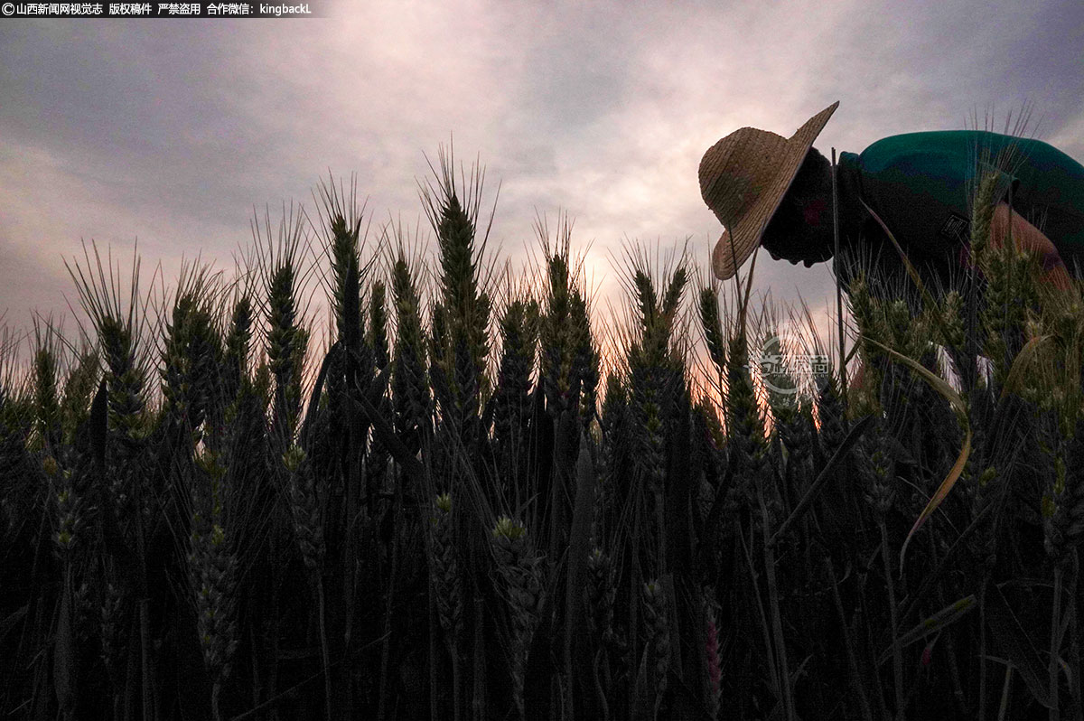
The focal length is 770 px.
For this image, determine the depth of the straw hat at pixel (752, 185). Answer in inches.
Around 49.7 inches.
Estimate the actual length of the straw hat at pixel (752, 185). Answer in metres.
I'd say 0.340 metres.
